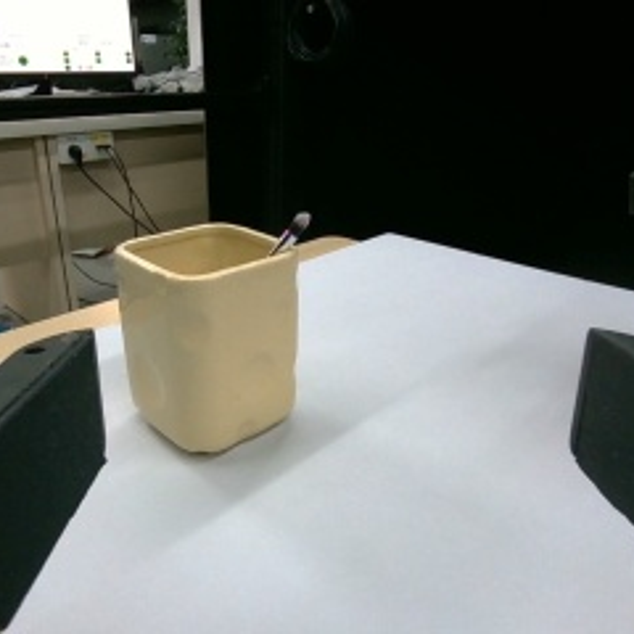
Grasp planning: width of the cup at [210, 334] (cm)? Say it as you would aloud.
ten centimetres
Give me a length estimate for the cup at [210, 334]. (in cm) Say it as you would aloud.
fourteen centimetres
